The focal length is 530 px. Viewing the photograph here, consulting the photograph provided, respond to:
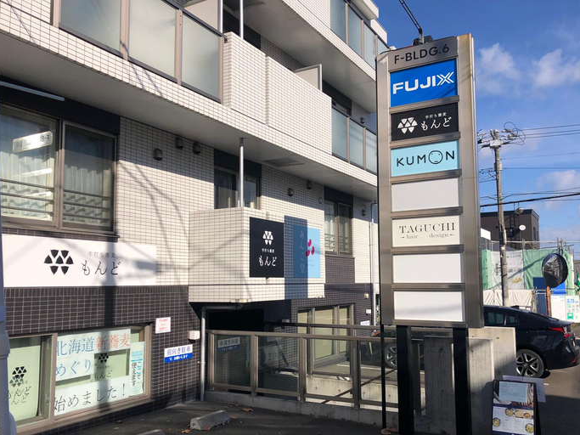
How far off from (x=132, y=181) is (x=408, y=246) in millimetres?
4561

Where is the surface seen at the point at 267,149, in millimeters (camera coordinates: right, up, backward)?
(-468, 1382, -10951)

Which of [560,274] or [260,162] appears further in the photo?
[560,274]

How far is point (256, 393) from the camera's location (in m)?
9.19

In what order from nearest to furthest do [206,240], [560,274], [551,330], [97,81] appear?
[97,81] → [206,240] → [551,330] → [560,274]

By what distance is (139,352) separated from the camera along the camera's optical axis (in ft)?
28.7

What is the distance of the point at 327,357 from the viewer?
9.08 m

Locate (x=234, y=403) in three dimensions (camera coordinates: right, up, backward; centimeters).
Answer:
(-96, -322, -928)

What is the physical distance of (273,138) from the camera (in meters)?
10.5

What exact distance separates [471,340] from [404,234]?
1721 millimetres

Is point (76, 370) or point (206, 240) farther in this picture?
point (206, 240)

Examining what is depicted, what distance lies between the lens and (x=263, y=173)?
12.1 meters

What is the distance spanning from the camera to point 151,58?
26.1ft

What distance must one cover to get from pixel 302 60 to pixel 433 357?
29.7ft

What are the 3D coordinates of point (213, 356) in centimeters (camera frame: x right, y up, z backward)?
(-139, -253, -976)

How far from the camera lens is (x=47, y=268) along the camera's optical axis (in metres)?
7.19

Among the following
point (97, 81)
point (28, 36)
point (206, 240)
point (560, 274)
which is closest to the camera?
point (28, 36)

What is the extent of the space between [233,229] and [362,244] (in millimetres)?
7963

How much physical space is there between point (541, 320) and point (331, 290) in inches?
201

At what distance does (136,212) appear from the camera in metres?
8.78

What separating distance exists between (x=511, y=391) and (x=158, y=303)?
552 centimetres

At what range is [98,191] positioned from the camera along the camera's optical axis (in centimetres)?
832

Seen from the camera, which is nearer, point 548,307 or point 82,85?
point 82,85
